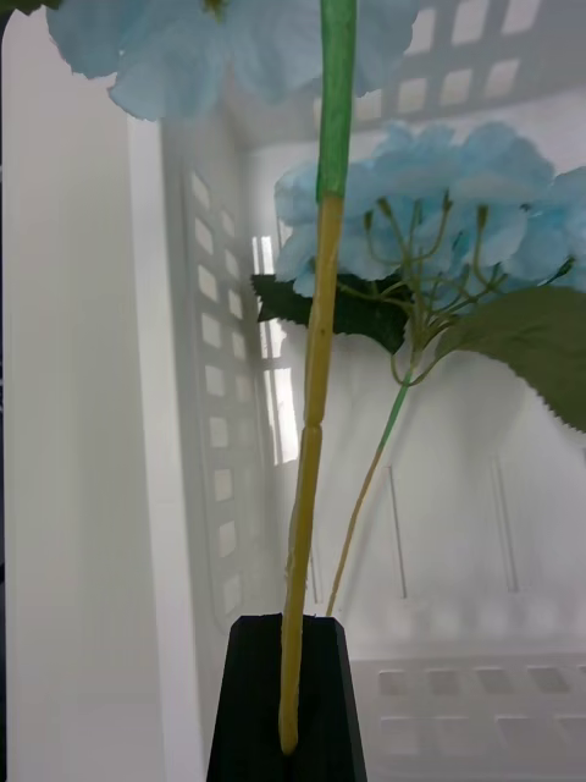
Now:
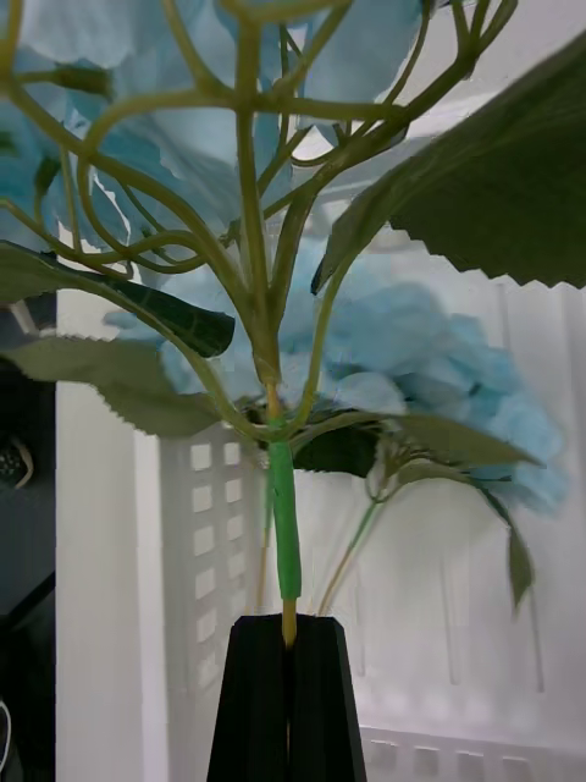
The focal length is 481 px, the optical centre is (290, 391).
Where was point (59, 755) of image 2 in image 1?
[14, 752]
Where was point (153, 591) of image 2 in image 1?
[168, 476]
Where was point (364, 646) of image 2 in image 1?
[406, 563]
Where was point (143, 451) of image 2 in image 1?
[150, 298]
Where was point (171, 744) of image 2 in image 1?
[200, 676]
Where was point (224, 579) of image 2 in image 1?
[239, 489]
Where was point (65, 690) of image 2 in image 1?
[22, 668]
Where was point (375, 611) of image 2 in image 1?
[417, 520]
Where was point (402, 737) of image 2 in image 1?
[458, 661]
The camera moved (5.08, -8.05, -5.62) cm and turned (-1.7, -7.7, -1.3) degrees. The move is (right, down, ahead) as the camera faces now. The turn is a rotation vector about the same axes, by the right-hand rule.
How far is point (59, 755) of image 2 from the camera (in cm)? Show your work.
In image 1: (14, 752)
Lens distortion: too large to triangulate
Depth ≈ 39.1 cm
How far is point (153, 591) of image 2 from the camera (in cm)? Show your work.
In image 1: (168, 476)
Lens distortion: small
Without the rotation = (168, 476) rotated by (1.7, 7.7, 1.3) degrees = (234, 457)
Shift in y = 457 - 591 = -134 px
Pixels from centre = 457 - 391 = 66 px
Depth = (focal length × move down - pixels from centre × move ahead) / shift = (481 × (-8.05) - 66 × (-5.62)) / (-134) = (-3872.05 - (-370.92)) / (-134) = -3501.13 / (-134) = 26.1 cm
